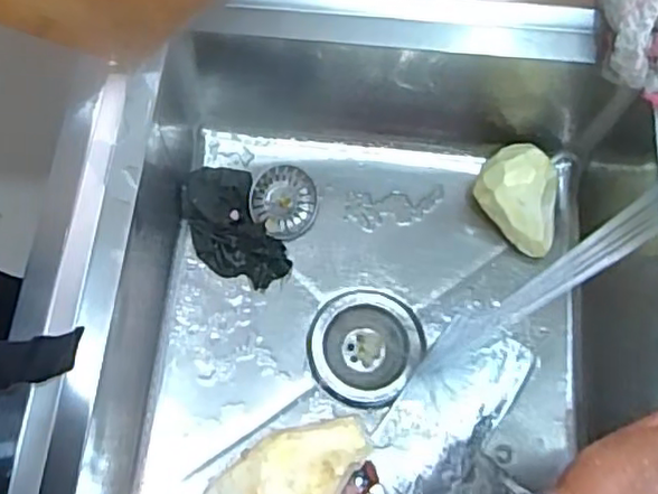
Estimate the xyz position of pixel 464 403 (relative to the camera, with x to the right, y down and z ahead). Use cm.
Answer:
(12.7, 14.6, 68.3)

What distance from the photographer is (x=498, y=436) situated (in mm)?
676

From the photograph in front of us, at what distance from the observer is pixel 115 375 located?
0.658m

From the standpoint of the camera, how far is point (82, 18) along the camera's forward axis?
504mm

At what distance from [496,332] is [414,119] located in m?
0.226

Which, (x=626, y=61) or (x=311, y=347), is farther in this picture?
(x=311, y=347)

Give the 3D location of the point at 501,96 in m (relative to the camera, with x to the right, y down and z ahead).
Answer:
(0.165, -0.145, 0.680)

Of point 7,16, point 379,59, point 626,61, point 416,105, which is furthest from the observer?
point 416,105

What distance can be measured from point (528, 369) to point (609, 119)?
0.260 m

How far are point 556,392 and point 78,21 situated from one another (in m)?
0.535

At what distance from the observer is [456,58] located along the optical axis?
605 mm

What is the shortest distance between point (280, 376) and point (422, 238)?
20.7 centimetres

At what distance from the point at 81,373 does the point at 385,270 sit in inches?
13.27

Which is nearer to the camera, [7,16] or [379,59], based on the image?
[7,16]

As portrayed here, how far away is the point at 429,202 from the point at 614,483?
407 millimetres

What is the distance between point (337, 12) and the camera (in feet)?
1.996

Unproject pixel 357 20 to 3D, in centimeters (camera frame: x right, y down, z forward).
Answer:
(2.4, -19.9, 60.6)

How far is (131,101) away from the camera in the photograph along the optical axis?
57.5 centimetres

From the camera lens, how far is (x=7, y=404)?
1.689 feet

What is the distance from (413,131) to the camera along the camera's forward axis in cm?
73.5

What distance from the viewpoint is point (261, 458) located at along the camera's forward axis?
0.599m

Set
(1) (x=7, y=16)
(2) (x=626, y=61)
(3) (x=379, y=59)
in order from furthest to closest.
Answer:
(3) (x=379, y=59), (2) (x=626, y=61), (1) (x=7, y=16)

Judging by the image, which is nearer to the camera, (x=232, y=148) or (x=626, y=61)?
(x=626, y=61)
